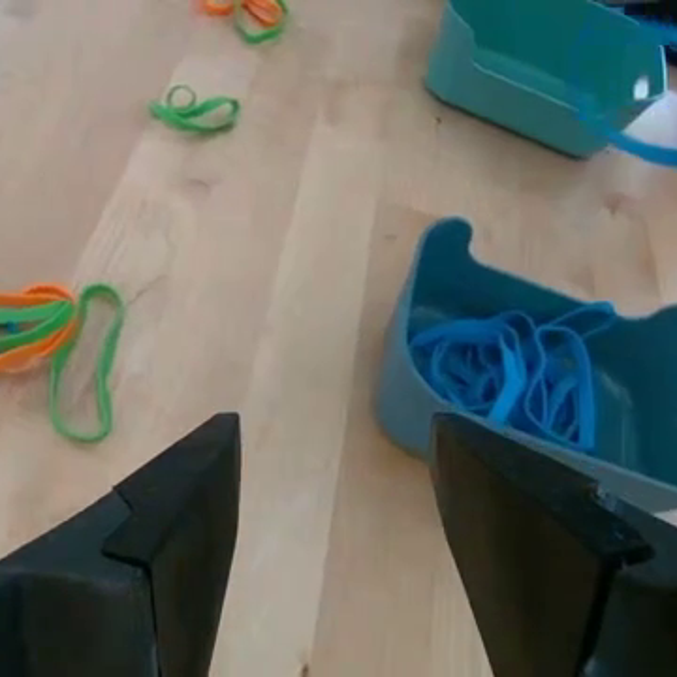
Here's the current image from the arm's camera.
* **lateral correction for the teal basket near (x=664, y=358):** right
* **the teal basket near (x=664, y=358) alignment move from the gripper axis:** right: 176 millimetres / down: 52 millimetres
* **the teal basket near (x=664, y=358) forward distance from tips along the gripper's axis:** 181 millimetres
